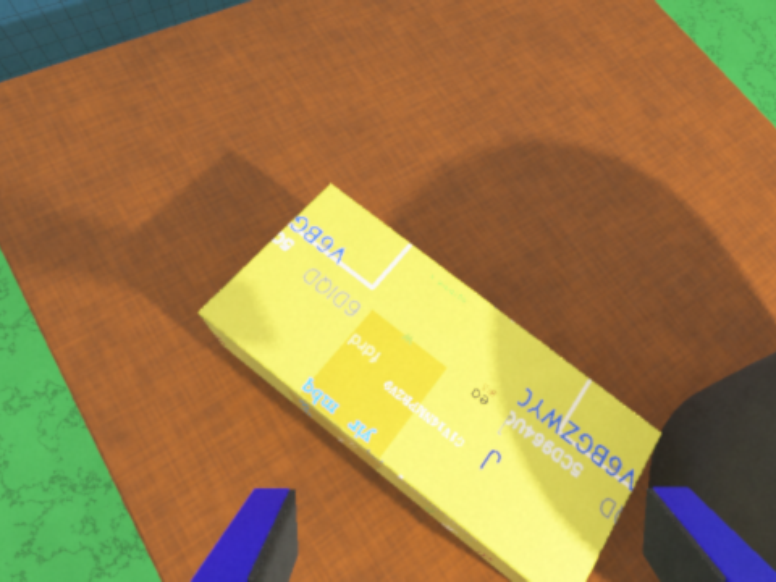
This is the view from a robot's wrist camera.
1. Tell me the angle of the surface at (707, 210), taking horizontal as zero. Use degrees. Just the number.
0
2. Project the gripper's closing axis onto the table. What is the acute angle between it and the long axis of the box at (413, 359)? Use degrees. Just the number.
37
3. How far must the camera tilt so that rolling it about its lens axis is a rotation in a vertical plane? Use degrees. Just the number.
68
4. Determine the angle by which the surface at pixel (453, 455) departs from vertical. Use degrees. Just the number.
90
